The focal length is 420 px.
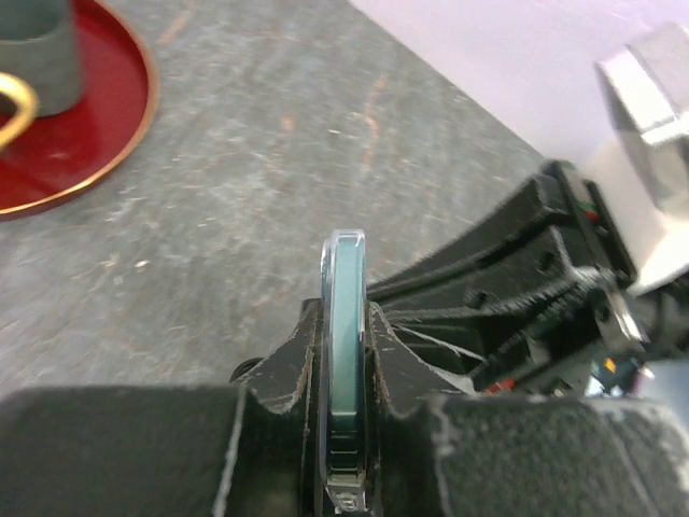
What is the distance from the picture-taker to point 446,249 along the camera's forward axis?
0.638 ft

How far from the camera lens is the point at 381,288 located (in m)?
0.20

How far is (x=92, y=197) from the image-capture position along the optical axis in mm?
374

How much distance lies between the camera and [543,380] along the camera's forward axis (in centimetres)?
18.2

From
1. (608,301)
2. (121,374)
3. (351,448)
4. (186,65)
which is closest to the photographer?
(351,448)

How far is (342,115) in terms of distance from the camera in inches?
20.67

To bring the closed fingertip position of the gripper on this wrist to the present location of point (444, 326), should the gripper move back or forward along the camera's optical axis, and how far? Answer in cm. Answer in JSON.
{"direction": "forward", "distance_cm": 4.5}

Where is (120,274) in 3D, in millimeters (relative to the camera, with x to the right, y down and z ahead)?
(-195, 12, 355)

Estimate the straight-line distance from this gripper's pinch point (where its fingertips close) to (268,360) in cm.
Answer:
5.7

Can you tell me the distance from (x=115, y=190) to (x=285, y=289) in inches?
7.10

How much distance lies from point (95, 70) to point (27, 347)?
0.28 metres

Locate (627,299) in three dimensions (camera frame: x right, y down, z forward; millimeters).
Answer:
(98, 14, 148)

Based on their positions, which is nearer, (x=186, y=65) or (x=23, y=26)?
(x=23, y=26)

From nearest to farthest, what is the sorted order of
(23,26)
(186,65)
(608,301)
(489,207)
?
(608,301) < (23,26) < (186,65) < (489,207)

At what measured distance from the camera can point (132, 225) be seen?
37.6cm

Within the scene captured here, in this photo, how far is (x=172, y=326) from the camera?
1.152 feet

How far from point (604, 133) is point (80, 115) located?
2.177 feet

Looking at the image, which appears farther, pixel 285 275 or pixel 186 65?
pixel 186 65

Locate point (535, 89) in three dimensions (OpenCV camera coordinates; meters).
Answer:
(0.271, -0.249, 0.614)

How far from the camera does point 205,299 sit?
1.215ft

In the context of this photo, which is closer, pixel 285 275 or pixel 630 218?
pixel 630 218

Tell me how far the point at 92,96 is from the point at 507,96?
551 mm

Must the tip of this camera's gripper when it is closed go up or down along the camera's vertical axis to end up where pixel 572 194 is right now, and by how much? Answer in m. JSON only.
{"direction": "up", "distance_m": 0.044}

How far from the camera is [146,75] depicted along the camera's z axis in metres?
0.43

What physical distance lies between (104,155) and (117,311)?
153 mm

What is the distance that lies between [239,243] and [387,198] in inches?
7.14

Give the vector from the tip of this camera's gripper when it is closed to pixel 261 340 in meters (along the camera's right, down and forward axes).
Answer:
(-0.078, 0.053, 0.223)
